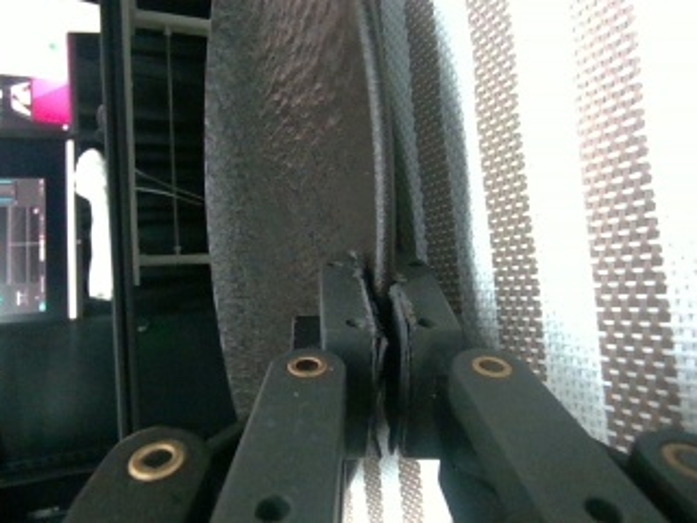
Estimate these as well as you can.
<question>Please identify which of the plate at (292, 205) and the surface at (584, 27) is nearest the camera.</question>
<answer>The surface at (584, 27).</answer>
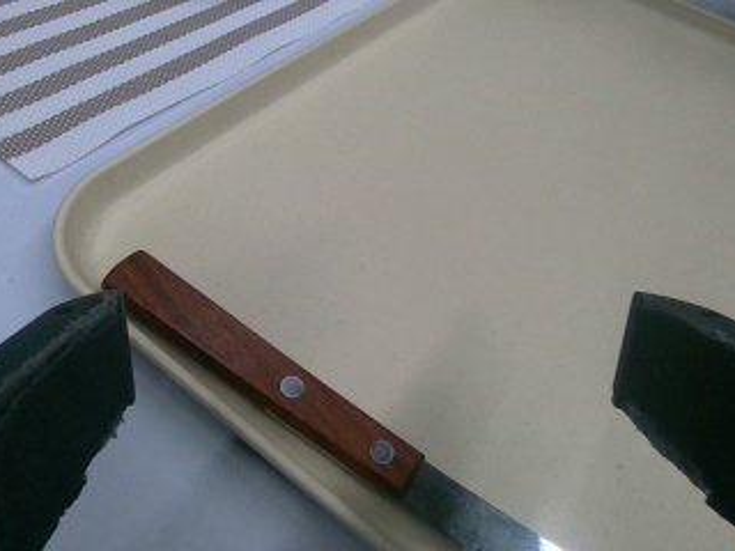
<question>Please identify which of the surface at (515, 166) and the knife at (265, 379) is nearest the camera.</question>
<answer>The knife at (265, 379).</answer>
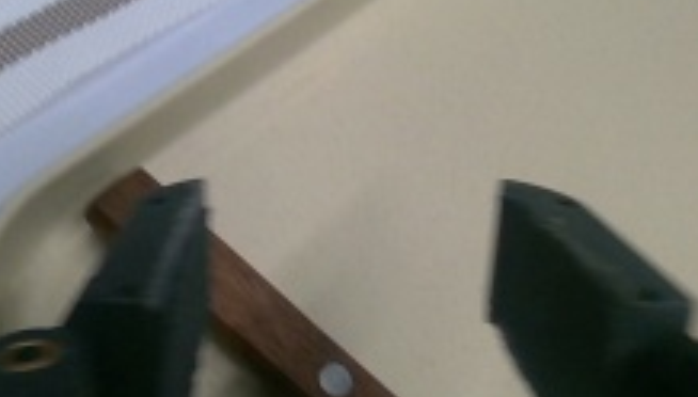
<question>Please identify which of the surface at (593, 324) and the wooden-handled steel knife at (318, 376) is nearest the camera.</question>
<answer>The surface at (593, 324).</answer>
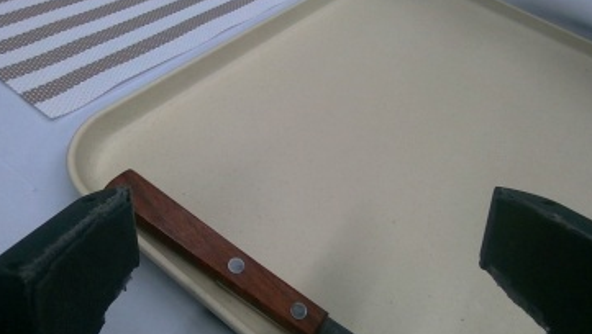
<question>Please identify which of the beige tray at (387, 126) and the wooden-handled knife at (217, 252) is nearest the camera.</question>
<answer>The wooden-handled knife.</answer>
